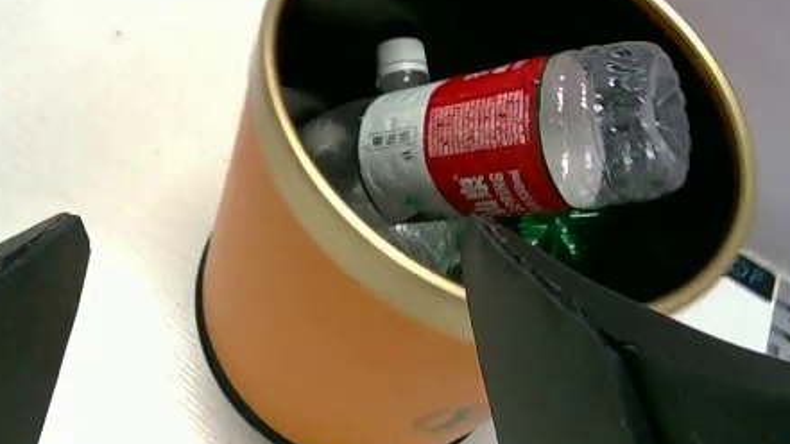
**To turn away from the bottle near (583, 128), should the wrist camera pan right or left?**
Left

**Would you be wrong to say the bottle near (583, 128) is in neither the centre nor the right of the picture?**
Yes

